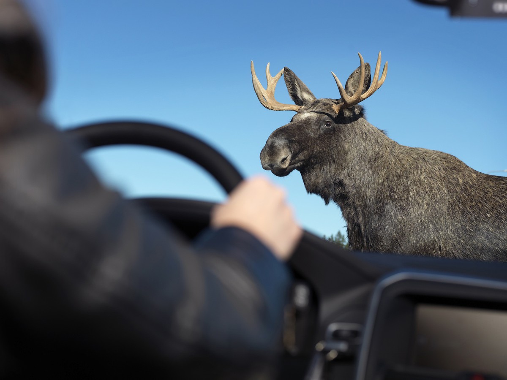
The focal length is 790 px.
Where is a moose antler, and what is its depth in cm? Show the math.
Pixel: (361, 85)
Edges: (333, 109), (387, 62)
Size in pixels = √((387 - 333)² + (109 - 62)²) = 72 px
Real size ≈ 36.0 cm
Distance = focal length · real size / size in pixels = 790 · 36.0 / 72 = 395.0 cm
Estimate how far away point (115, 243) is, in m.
1.522
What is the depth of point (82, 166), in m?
1.527
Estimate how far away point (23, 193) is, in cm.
151.2
